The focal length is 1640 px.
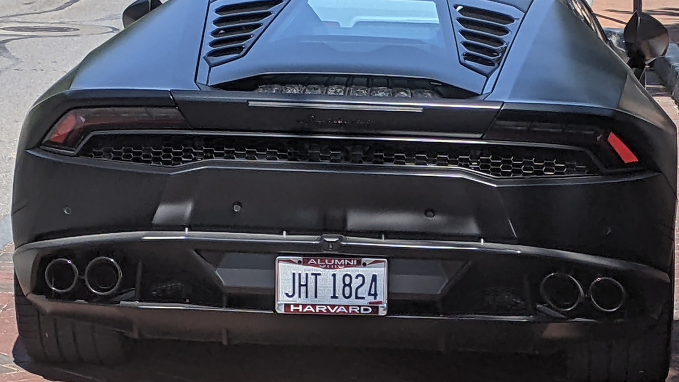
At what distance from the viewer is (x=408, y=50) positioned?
5330 millimetres

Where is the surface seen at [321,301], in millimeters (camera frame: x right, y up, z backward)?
(-54, -337, -5010)

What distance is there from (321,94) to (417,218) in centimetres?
49

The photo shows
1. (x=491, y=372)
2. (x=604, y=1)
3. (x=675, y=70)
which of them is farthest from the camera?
(x=604, y=1)

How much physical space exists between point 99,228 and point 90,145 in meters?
0.27

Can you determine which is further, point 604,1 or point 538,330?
point 604,1

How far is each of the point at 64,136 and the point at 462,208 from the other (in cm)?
128

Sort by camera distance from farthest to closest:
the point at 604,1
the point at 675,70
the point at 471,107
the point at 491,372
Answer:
the point at 604,1, the point at 675,70, the point at 491,372, the point at 471,107

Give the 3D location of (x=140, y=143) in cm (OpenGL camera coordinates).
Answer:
(-61, 15, -510)

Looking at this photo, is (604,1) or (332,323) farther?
(604,1)

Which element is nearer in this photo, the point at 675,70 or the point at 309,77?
the point at 309,77

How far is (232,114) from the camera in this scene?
4945 millimetres

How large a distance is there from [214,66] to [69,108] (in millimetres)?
473

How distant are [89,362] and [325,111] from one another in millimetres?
1550

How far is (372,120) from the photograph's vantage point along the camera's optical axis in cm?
490

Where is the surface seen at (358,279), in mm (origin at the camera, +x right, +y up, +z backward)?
(58, -268, -4983)

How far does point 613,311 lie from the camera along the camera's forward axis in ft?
16.7

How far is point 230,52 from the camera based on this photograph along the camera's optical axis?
5383 millimetres

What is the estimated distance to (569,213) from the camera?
4.94m

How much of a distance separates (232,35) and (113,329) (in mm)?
1058

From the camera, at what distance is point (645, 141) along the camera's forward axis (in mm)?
5073

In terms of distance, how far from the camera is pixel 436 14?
5739 millimetres

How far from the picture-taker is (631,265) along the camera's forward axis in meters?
5.04
